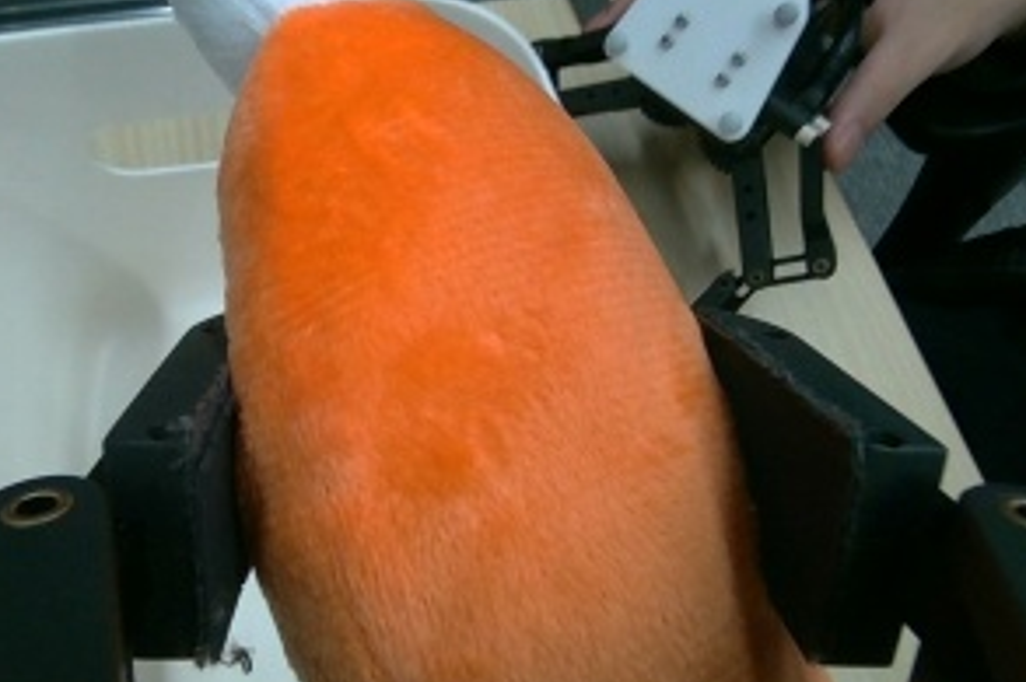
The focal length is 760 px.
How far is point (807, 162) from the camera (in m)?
0.28
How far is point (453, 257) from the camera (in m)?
0.07
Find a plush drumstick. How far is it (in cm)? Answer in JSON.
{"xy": [495, 498], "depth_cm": 6.8}
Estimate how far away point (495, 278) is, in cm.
7.5
